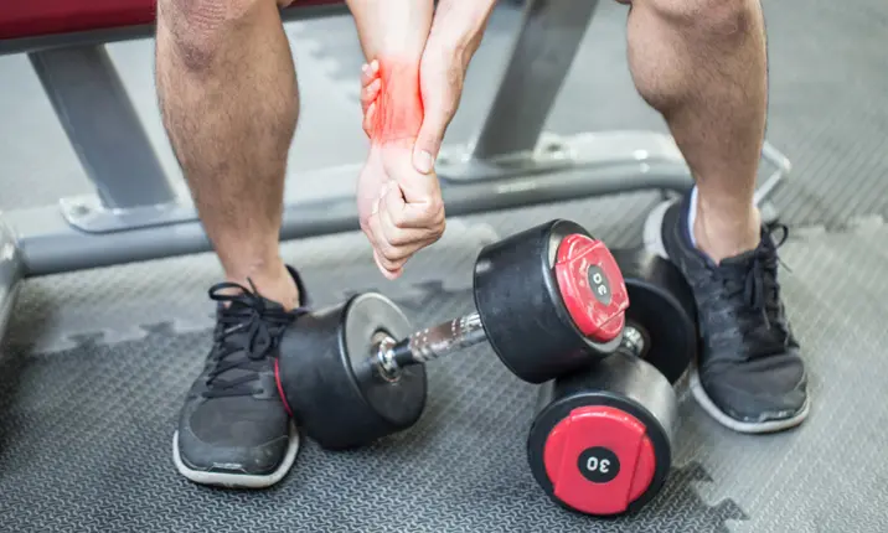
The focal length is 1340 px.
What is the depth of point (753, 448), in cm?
148.5
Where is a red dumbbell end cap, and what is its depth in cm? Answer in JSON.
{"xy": [599, 460], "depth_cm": 133.4}
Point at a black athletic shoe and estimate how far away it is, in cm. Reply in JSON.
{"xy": [737, 327], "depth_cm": 151.3}
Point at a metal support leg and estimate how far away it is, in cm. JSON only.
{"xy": [102, 127], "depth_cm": 161.2}
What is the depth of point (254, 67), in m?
1.349
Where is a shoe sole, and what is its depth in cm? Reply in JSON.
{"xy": [695, 377], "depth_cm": 154.3}
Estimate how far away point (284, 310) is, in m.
1.502
